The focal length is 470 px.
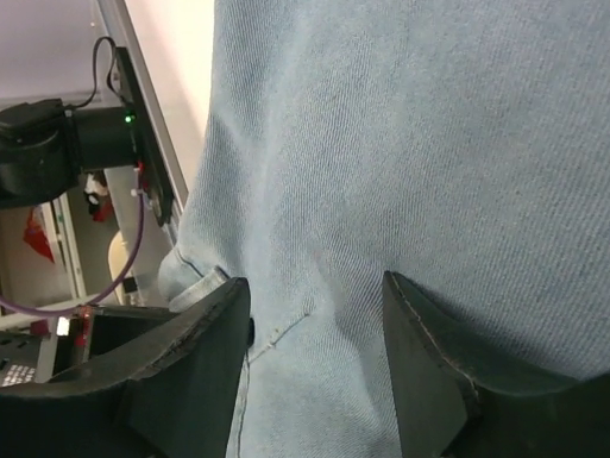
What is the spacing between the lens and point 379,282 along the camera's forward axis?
0.133 meters

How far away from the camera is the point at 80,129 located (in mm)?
467

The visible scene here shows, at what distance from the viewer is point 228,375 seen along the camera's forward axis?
0.398 ft

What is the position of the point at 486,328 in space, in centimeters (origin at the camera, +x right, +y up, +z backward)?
(3.9, -2.2, -10.1)

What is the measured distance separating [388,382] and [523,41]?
9.7 cm

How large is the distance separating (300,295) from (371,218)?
53 mm

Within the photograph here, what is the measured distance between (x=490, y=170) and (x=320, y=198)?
61 millimetres

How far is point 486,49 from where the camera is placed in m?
0.089

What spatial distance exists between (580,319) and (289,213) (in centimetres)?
9.6

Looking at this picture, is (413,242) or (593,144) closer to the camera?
(593,144)

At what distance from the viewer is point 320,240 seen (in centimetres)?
15.0

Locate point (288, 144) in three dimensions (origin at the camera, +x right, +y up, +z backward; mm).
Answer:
(-5, 26, -151)

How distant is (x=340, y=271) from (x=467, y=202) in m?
0.055

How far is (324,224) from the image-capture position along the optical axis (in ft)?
0.479

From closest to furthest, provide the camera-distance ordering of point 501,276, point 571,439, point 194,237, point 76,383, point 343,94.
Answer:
1. point 571,439
2. point 76,383
3. point 501,276
4. point 343,94
5. point 194,237

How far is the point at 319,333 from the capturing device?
0.540 feet

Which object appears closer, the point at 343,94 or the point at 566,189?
the point at 566,189

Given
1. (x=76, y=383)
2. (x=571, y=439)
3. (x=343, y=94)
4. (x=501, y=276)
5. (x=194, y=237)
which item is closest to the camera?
(x=571, y=439)

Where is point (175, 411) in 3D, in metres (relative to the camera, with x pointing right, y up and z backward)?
(-0.022, -0.031, -0.082)

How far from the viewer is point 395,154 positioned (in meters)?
0.115

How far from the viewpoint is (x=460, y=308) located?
4.21 inches

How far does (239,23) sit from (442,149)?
0.093m

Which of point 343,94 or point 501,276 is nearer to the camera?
point 501,276
